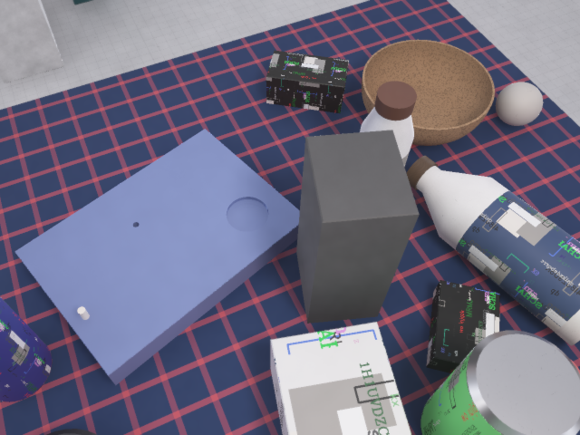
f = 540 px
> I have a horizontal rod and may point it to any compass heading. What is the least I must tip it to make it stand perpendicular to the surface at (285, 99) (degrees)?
0°.
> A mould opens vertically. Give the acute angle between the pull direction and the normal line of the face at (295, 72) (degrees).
0°.
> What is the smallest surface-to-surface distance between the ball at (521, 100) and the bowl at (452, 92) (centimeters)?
1.5 centimeters.
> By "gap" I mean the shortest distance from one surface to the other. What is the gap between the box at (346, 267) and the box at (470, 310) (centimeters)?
4.4 centimeters.
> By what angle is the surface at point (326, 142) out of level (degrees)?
0°.
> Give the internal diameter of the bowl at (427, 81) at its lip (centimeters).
12.6 centimeters.
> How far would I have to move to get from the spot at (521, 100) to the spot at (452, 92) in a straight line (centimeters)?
7.4 centimeters.
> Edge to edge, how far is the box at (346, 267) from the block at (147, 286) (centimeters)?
0.9 centimeters.
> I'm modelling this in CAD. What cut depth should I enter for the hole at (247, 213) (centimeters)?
0.4 centimeters.
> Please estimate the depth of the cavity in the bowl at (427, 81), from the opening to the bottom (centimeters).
4.4 centimeters.
